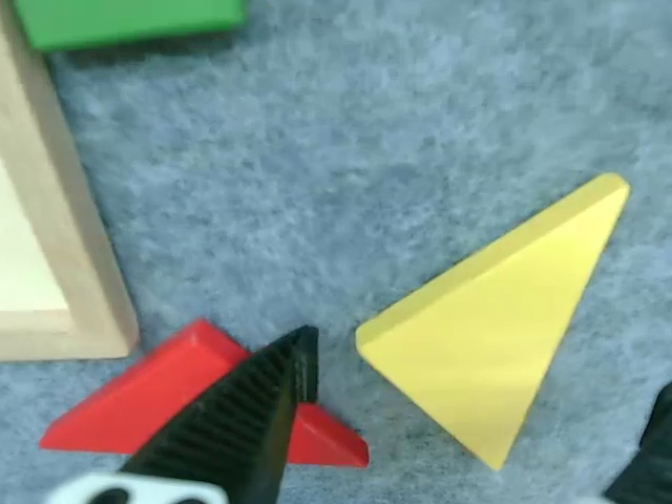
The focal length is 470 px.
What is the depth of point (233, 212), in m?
0.10
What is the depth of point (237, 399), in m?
0.10
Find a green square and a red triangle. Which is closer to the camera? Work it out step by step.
Green square: at (126, 20), depth: about 7.4 cm
Red triangle: at (138, 410), depth: about 12.2 cm
Comparison: 7.4 < 12.2
Answer: green square
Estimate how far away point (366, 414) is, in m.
0.14
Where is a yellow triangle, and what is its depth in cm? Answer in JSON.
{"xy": [503, 327], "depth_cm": 10.8}
